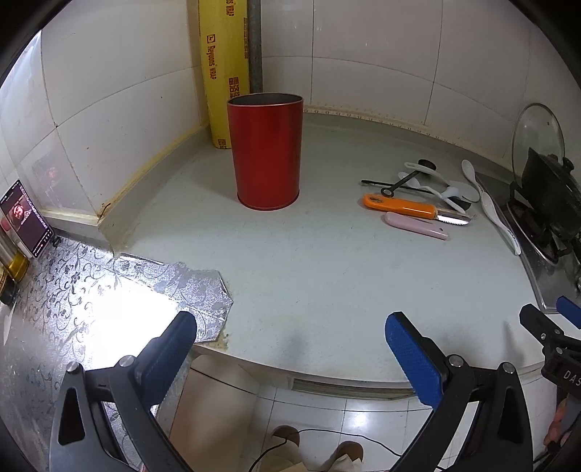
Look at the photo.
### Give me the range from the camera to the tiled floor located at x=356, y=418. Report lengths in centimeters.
66.7 centimeters

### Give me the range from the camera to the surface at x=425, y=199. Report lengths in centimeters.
31.0 centimeters

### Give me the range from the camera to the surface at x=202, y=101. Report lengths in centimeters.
35.3 centimeters

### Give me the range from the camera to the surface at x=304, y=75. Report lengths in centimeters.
40.1 centimeters

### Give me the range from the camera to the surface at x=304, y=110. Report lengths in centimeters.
45.8 centimeters

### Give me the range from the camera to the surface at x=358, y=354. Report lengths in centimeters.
16.5 centimeters

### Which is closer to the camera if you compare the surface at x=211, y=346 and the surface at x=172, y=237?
the surface at x=211, y=346

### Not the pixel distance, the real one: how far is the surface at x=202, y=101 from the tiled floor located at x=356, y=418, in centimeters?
111.7 centimeters

